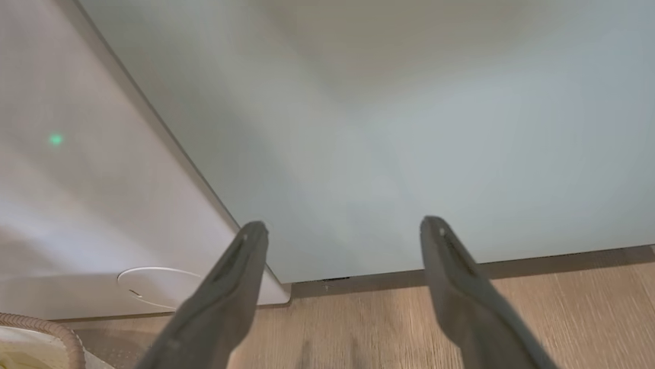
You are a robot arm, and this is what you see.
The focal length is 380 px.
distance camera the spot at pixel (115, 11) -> Around 164 mm.
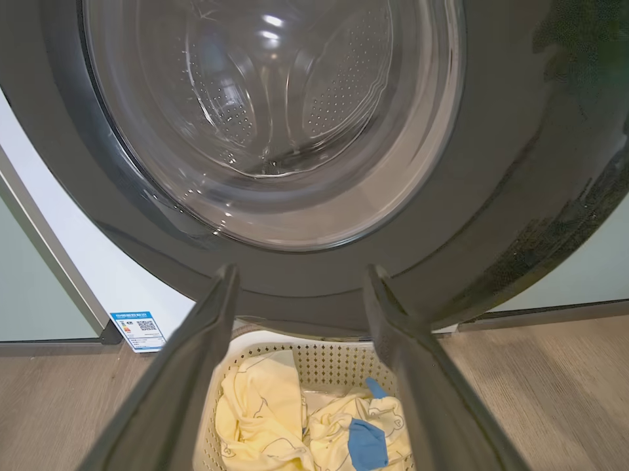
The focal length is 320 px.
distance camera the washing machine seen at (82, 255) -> Around 423 mm.
